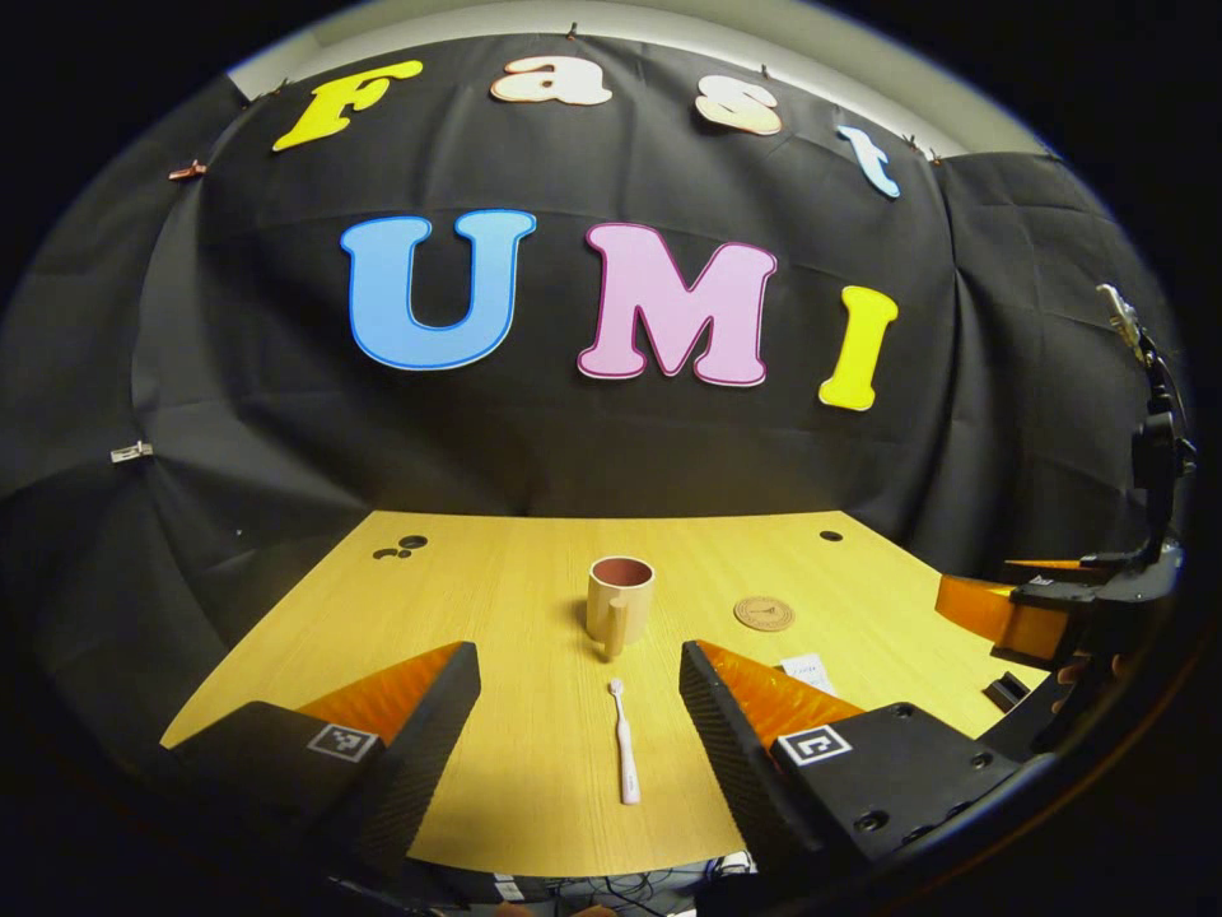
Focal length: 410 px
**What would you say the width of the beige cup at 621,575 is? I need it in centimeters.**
approximately 7.2 cm

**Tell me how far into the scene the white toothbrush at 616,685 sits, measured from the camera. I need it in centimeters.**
approximately 36.6 cm

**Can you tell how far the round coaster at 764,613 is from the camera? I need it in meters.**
approximately 0.490 m

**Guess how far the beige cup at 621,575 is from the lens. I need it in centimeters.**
approximately 47.7 cm

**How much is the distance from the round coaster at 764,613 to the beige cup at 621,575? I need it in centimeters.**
approximately 21.8 cm

